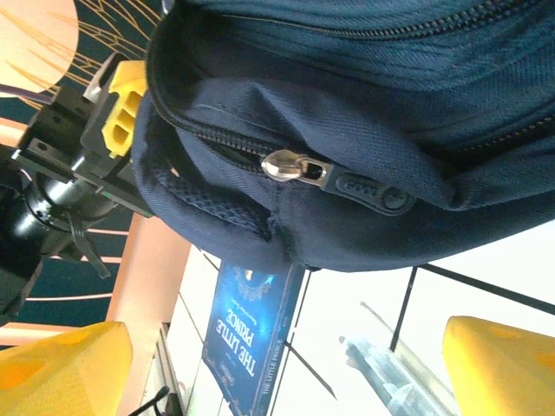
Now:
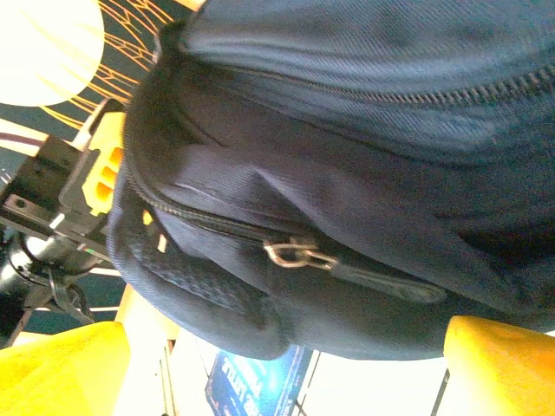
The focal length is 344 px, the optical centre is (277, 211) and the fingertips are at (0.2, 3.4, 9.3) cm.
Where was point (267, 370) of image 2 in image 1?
[257, 319]
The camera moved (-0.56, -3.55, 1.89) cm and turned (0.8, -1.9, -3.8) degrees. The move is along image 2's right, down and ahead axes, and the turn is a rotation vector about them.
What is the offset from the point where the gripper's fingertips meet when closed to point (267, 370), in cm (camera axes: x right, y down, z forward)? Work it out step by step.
In image 1: (257, 319)
Lens distortion: small
With the camera's turn undone = (257, 319) rotated by (-0.8, 1.9, 3.8) degrees = (261, 323)
Shift in y = 323 - 370 = -47 px
Pixels from centre = 323 - 211 = 112 px
Depth = (focal length · move down - pixels from centre · move ahead) / shift = (344 · (-3.55) - 112 · 1.89) / (-47) = (-1221.2 - 211.68) / (-47) = -1432.88 / (-47) = 30.5 cm
Right of the camera ≈ -0.9 cm
Down from the camera ≈ 14.2 cm
Offset = (right, down, depth) - fingertips = (-0.9, 14.2, 30.5) - (0.2, 3.4, 9.3) = (-1.1, 10.8, 21.2) cm
Is that point where the fingertips would close? no
